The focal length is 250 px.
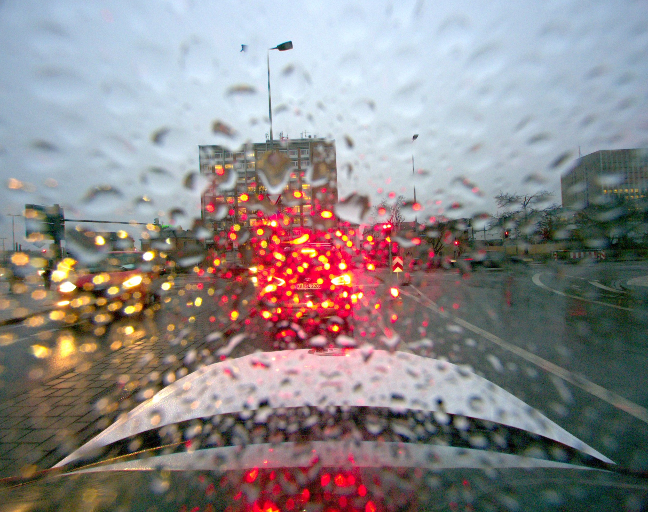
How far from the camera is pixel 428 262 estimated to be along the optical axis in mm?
11957

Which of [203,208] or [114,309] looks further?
[203,208]

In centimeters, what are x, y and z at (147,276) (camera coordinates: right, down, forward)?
(-571, 66, 812)

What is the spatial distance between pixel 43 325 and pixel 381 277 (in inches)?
466

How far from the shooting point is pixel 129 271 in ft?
25.9

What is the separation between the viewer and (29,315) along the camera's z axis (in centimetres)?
819

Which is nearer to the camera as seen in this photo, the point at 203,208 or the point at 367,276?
the point at 367,276

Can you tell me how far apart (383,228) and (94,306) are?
1125 centimetres

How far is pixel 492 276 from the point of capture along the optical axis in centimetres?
1351

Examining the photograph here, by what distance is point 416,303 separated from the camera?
12.0 metres

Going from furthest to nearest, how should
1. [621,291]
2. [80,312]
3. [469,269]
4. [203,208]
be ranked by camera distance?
[203,208] > [469,269] > [621,291] > [80,312]

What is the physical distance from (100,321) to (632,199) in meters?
71.5

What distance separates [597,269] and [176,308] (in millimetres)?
31423

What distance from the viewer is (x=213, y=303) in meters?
8.39

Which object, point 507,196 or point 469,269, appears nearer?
point 469,269

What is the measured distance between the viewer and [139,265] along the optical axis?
7.94 meters

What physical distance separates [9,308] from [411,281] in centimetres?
1736

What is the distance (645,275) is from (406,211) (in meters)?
10.3

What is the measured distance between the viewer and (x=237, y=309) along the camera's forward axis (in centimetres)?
677

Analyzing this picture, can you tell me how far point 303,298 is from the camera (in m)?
4.81

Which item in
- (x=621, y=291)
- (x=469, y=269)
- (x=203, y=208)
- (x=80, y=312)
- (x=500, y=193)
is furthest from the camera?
(x=203, y=208)

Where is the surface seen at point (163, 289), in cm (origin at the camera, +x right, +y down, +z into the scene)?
(-525, 109, 825)

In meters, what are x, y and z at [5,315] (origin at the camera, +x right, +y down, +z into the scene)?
(-10.66, 1.96, 8.44)
